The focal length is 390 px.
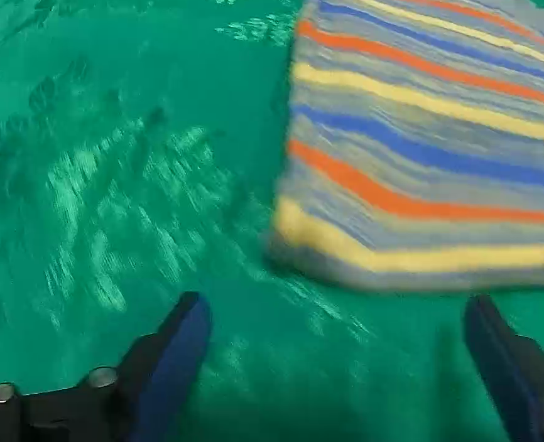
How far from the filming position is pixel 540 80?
189mm

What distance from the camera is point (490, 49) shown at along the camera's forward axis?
197mm

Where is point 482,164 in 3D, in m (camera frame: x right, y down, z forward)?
(0.098, -0.026, 0.161)

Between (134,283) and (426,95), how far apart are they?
6.07 inches

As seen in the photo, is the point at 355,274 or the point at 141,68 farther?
the point at 141,68

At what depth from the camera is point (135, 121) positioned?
0.526 ft

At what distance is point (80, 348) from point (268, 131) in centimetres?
11.4

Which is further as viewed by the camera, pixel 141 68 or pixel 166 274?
pixel 141 68

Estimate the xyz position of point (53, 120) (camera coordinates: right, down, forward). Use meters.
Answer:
(-0.105, -0.044, 0.158)

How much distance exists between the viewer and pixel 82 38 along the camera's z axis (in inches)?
7.21

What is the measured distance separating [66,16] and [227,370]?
0.720ft

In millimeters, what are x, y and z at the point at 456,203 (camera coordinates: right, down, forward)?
(78, -7, 152)

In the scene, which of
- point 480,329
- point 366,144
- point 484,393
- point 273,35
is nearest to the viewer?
point 480,329

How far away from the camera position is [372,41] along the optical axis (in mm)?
183

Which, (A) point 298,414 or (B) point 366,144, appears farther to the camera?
(B) point 366,144

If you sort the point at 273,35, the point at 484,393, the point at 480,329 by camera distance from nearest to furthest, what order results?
the point at 480,329 → the point at 484,393 → the point at 273,35

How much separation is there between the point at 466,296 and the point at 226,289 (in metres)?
0.09

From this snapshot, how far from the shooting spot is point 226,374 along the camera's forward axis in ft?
0.39

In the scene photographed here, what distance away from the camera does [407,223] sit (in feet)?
0.47

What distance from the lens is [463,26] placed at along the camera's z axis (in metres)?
0.20

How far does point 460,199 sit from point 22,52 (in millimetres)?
249

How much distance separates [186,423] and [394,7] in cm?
24.1

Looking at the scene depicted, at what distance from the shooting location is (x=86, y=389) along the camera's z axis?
7.4 centimetres
